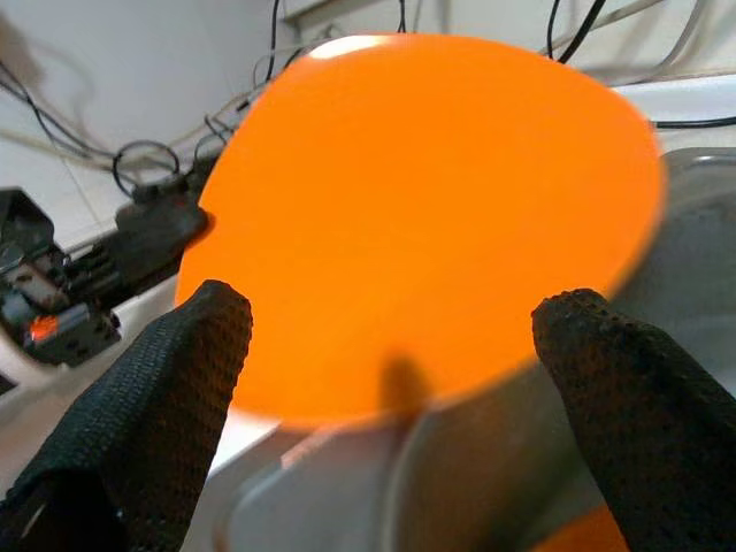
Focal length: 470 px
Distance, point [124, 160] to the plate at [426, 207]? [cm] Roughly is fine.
69 cm.
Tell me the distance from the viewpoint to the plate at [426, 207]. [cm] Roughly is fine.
20 cm.
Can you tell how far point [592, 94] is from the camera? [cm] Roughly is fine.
20 cm.
